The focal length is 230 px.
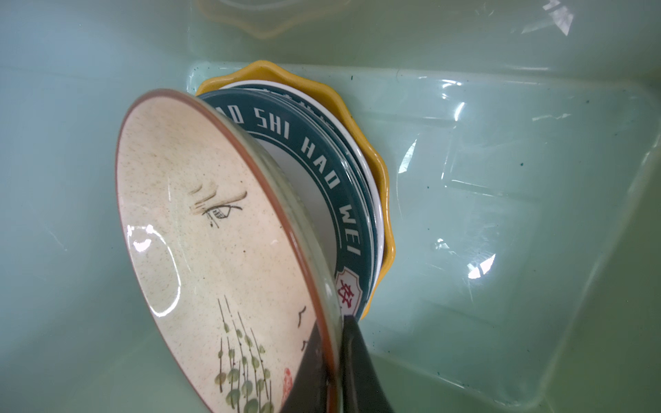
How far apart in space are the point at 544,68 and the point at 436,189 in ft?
0.26

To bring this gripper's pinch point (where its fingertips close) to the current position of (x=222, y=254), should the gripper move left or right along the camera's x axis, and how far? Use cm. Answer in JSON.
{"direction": "left", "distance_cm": 7.0}

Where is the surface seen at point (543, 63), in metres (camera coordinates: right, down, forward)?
(0.108, -0.064, 0.118)

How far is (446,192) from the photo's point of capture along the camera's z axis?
14.9 centimetres

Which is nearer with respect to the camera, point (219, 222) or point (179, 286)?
point (219, 222)

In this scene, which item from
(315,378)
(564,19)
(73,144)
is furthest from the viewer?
(73,144)

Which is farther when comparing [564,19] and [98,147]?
[98,147]

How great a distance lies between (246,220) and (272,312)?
53mm

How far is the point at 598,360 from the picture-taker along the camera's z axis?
12.3 centimetres

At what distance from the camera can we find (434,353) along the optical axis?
0.579 feet

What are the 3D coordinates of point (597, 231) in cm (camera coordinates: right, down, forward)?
(14.5, 1.8, 12.6)

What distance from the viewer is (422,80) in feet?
0.46

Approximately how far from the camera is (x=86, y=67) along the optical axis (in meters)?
0.14

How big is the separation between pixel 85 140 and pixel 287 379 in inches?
7.47

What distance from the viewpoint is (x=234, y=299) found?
0.15m

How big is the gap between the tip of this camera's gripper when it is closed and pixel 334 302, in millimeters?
28

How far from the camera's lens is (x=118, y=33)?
0.15m

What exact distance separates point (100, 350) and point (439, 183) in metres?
0.26

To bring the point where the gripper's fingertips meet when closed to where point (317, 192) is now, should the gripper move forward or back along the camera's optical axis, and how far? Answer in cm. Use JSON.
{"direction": "forward", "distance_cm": 4.3}

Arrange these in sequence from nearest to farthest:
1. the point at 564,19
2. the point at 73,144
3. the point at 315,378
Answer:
the point at 315,378
the point at 564,19
the point at 73,144

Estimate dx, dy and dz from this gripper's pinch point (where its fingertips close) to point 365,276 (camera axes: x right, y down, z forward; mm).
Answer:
(19, -7, 39)

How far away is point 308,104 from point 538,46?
0.12 metres

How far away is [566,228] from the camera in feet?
0.43

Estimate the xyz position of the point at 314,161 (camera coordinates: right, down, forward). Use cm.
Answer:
(-1.1, -1.9, 13.3)

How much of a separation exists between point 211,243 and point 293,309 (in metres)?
0.07

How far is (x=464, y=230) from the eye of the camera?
0.15m
